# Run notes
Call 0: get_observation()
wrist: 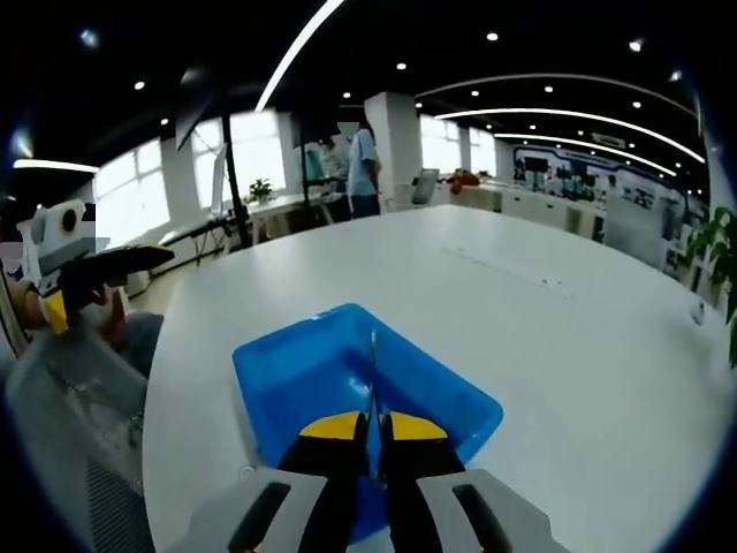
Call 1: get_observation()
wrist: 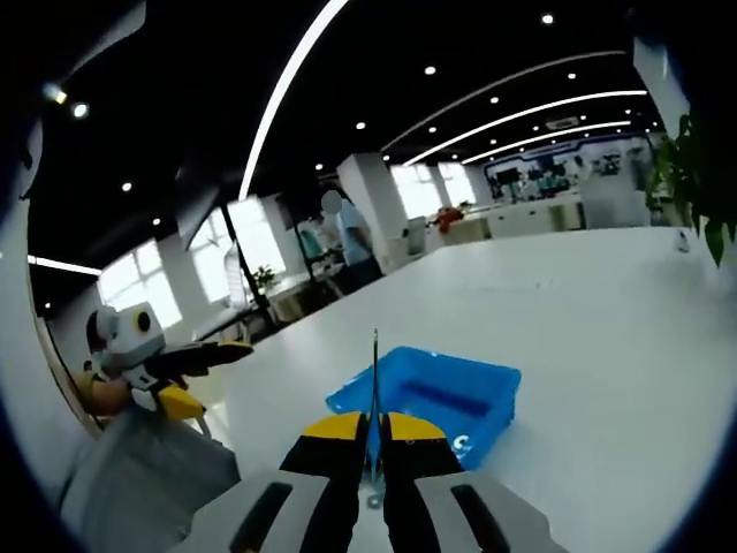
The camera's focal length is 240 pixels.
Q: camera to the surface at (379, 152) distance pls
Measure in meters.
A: 3.98 metres
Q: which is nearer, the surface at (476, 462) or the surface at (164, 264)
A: The surface at (476, 462)
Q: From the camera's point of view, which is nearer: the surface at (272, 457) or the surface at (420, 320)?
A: The surface at (272, 457)
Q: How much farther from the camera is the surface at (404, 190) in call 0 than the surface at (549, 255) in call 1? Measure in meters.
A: 2.48 metres
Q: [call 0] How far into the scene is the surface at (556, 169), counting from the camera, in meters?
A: 3.46 metres
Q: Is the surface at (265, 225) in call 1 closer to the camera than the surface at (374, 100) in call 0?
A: No
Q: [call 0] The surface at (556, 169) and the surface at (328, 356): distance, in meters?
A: 5.70 metres
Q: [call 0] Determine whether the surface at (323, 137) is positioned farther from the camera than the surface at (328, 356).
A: Yes
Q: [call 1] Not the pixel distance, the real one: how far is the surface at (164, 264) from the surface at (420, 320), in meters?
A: 4.58 metres
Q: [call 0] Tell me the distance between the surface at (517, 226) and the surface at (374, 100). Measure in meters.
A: 3.85 metres
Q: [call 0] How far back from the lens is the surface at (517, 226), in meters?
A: 0.71 metres
